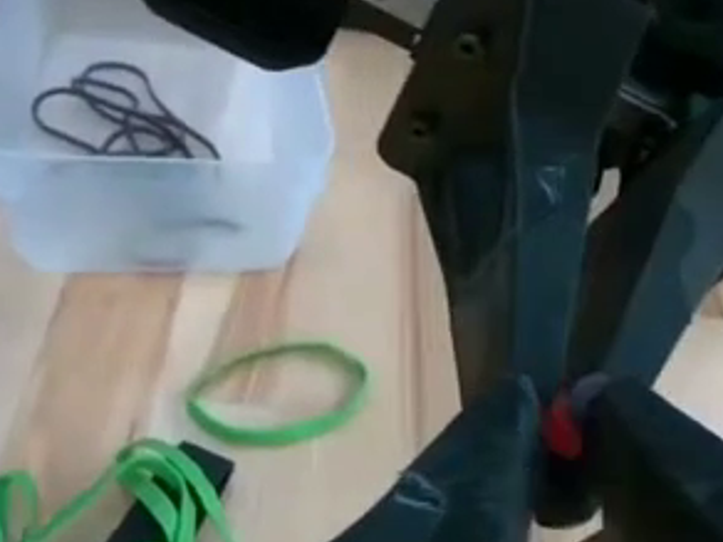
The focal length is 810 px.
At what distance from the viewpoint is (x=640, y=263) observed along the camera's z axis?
12.1 centimetres

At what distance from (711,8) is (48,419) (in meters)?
0.26

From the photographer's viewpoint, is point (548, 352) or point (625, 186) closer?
point (548, 352)

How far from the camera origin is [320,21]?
0.17 meters

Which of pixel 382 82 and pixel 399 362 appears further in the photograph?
pixel 382 82

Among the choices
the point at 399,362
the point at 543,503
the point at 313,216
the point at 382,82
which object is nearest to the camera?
the point at 543,503

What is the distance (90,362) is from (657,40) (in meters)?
0.25

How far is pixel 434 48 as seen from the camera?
0.14 metres

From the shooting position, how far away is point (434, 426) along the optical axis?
0.32 m

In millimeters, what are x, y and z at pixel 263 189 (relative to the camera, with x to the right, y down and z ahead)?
(-36, -32, 323)

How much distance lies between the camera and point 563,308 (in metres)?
0.12

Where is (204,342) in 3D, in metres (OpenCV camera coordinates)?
(-0.060, 0.028, 0.331)

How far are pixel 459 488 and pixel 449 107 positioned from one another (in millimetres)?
87

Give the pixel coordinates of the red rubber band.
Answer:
(570, 426)

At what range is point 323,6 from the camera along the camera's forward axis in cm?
16.5

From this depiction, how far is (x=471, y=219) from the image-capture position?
135 millimetres

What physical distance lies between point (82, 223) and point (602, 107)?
24.6 cm

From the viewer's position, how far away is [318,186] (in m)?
0.33
